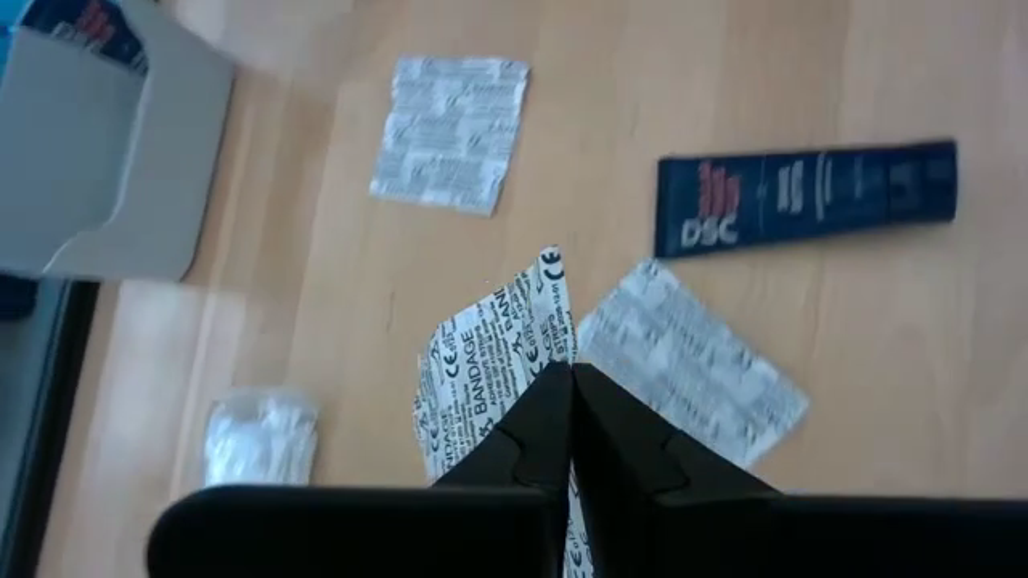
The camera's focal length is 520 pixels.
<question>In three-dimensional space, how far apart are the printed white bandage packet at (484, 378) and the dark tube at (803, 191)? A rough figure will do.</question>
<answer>roughly 14 centimetres</answer>
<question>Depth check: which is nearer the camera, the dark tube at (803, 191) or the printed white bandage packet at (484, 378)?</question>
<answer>I'd say the printed white bandage packet.</answer>
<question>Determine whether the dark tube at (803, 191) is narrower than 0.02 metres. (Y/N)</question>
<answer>N</answer>
